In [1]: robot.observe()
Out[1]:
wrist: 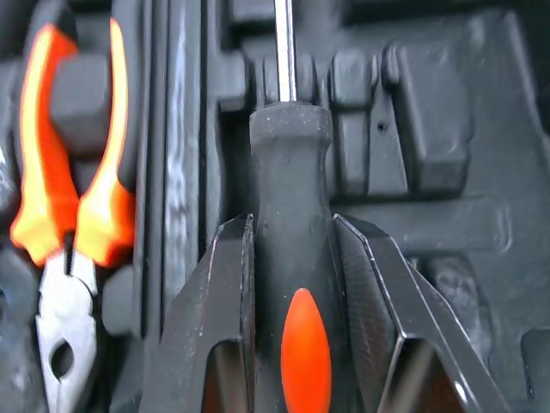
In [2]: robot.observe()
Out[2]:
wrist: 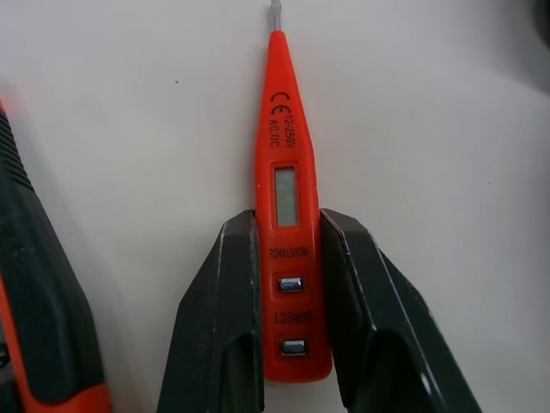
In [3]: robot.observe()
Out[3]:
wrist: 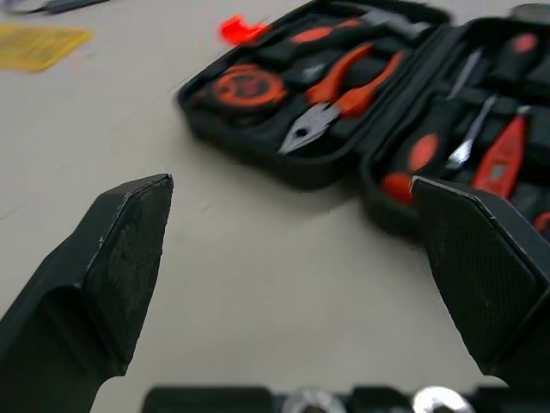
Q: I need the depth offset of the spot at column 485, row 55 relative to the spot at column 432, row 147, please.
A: approximately 0.073 meters
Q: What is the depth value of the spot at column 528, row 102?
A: approximately 0.257 meters
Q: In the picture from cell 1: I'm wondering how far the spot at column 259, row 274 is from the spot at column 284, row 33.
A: approximately 0.070 meters
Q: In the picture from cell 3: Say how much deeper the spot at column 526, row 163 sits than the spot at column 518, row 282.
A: approximately 0.158 meters
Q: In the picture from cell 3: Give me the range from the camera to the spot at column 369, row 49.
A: approximately 0.302 meters
